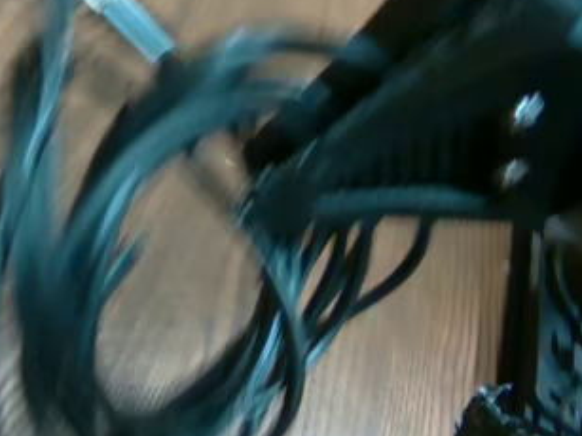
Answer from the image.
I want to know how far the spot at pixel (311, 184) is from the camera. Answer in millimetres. ~152 millimetres
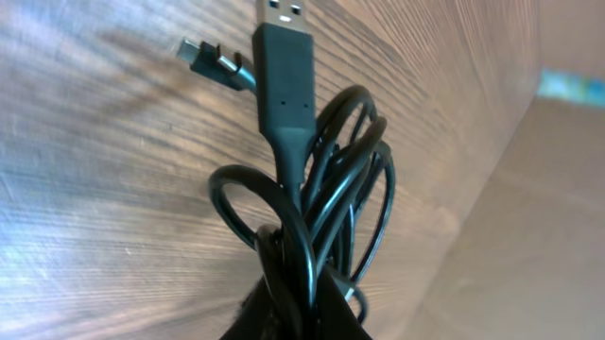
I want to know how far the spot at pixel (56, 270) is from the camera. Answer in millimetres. ~176 millimetres
